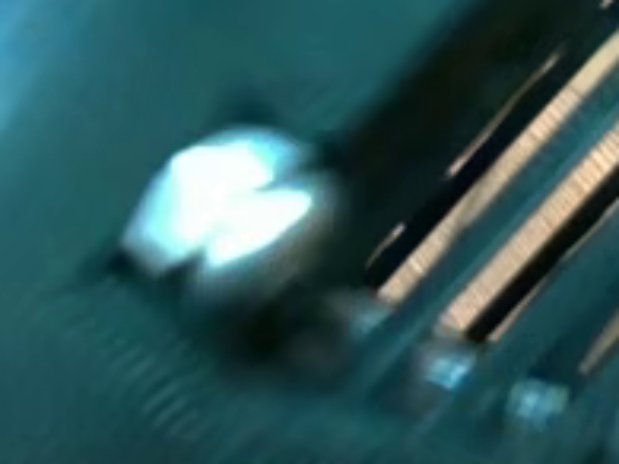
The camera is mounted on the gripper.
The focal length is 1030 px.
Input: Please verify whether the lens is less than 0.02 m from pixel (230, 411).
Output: no
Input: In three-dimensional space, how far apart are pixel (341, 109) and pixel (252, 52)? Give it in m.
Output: about 0.005 m
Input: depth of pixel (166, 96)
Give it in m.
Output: about 0.043 m
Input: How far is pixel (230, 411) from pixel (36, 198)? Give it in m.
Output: about 0.012 m
